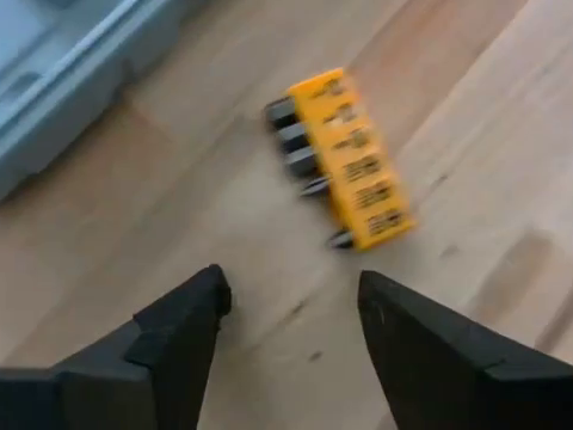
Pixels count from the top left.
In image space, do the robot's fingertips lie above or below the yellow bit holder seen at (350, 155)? Below.
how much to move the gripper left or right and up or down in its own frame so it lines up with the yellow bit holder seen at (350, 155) 17 mm right, then 36 mm up.
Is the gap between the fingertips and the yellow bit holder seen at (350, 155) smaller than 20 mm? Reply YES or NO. NO.
